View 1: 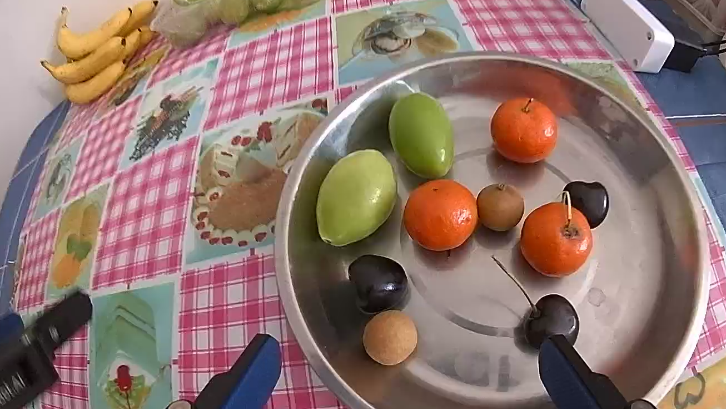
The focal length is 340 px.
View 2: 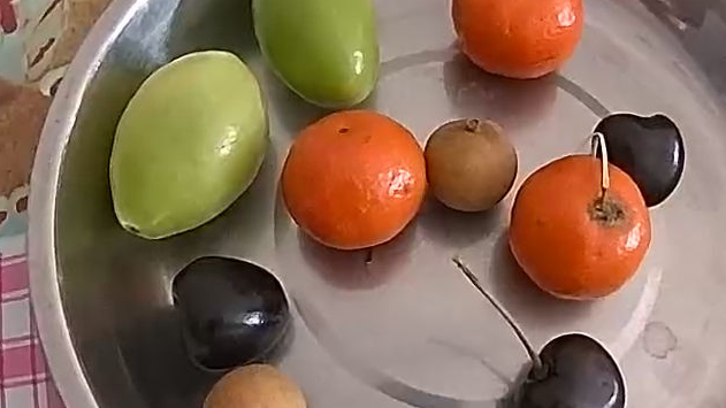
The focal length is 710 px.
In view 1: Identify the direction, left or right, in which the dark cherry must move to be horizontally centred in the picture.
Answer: Left
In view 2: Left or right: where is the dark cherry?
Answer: Left
